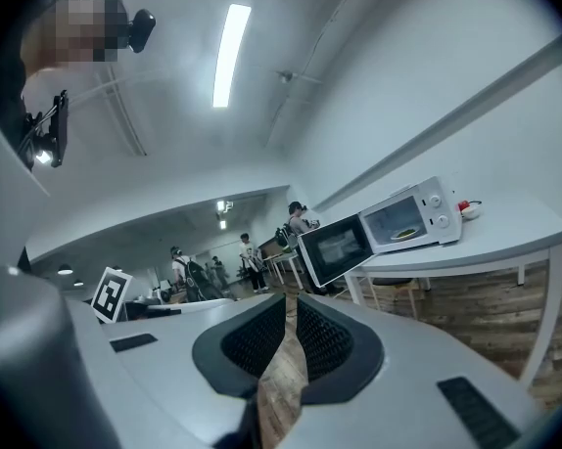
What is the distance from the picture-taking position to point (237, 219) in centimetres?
513.5

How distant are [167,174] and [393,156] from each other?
3274 mm

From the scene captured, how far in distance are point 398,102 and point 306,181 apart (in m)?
1.940

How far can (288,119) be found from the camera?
2413mm

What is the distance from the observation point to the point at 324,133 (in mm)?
2022

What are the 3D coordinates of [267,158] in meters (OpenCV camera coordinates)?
(-0.288, -1.378, 2.963)

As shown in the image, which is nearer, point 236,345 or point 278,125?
point 236,345

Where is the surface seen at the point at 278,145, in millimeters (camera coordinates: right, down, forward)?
(-70, -1775, 3083)

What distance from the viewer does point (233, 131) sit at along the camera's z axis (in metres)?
2.470

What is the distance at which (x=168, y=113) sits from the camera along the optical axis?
5.286ft

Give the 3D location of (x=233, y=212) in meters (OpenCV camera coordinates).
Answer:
(-1.666, -0.408, 5.091)

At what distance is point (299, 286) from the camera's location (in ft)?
9.910

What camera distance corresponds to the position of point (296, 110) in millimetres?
2212

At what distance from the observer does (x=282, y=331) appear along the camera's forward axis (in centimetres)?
9.7

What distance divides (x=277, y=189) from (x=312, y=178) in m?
0.774

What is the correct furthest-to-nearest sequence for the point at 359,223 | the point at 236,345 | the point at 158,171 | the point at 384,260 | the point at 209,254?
the point at 209,254
the point at 158,171
the point at 359,223
the point at 384,260
the point at 236,345

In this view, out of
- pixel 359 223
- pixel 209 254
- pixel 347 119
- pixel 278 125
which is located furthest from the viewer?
pixel 209 254

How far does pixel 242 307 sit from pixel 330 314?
0.172 feet

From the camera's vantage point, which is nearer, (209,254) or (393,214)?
(393,214)

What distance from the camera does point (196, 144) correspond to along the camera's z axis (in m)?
2.414

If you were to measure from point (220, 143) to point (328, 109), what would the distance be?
2.065 meters

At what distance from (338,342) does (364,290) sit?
84.11 inches

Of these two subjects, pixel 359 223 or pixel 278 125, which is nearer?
pixel 359 223
